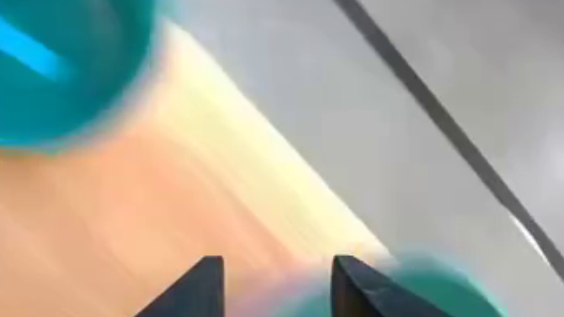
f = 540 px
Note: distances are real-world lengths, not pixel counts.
Going straight from the spot at pixel <57, 299> to the spot at pixel <458, 301> covers 19.1 centimeters.
The estimated depth of the spot at pixel <311, 57> from the camera is 127.8 centimeters.
The camera's distance to the spot at pixel <57, 299> comes out to 24.0 centimeters.
Of the spot at pixel <206, 268> and the spot at pixel <458, 301>, the camera is closer to the spot at pixel <206, 268>.
Looking at the spot at pixel <62, 176> and the spot at pixel <213, 108>, the camera sits closer to the spot at pixel <62, 176>.
The distance separating the spot at pixel <12, 289> and the spot at pixel <62, 176> is roughly 5.7 centimeters.
